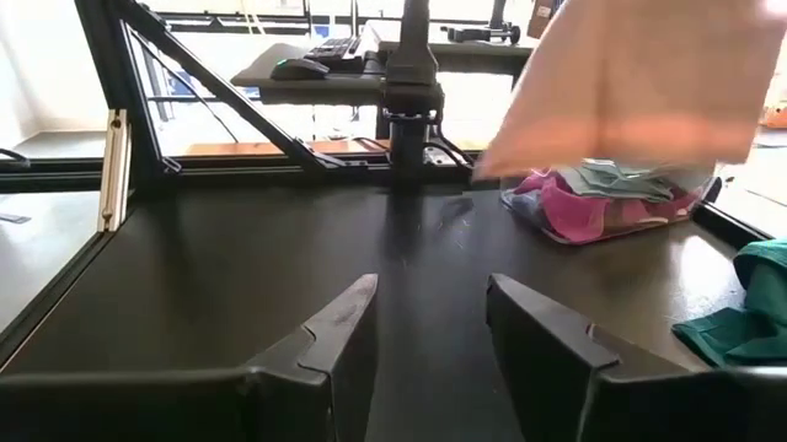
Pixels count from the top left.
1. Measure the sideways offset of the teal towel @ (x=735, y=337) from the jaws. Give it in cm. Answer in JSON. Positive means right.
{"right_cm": 26.7}
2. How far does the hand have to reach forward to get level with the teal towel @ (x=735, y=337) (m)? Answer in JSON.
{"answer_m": 0.178}
